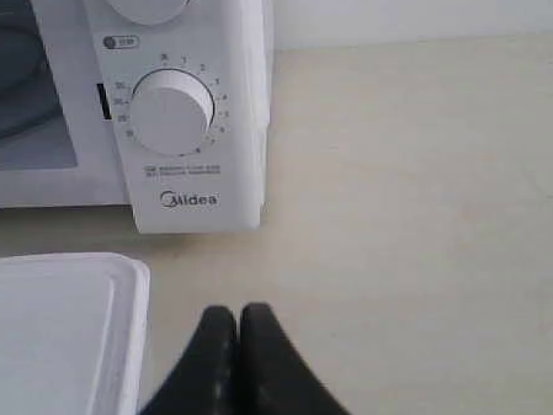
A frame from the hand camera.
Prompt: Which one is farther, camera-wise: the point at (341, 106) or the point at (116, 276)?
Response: point at (341, 106)

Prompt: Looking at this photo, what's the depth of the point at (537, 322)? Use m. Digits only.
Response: 0.352

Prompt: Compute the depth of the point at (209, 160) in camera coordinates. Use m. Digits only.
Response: 0.355

